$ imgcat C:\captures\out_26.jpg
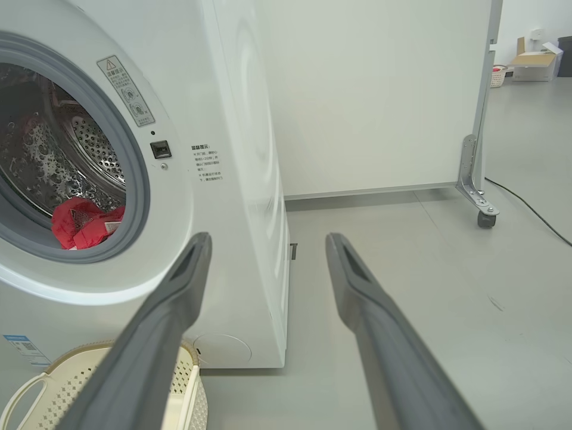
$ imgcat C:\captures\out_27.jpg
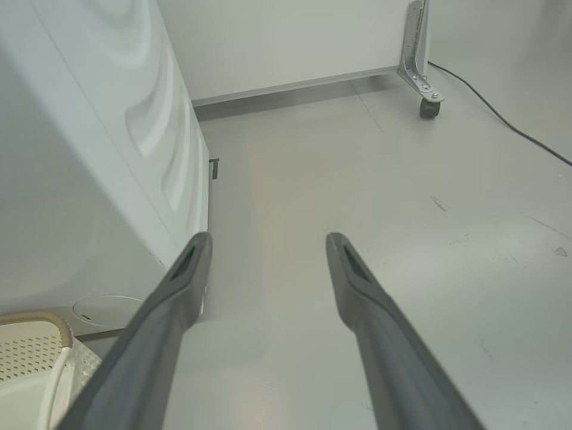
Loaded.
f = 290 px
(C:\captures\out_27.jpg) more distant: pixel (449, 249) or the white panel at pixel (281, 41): white panel at pixel (281, 41)
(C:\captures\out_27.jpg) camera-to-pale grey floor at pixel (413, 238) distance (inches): 19.5
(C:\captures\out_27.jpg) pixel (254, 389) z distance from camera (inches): 14.2
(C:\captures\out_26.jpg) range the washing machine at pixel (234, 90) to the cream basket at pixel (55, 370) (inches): 19.8
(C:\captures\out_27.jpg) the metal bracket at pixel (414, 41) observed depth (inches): 28.9
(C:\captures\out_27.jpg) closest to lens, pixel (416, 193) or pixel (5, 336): pixel (5, 336)
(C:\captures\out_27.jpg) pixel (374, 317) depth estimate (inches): 2.8
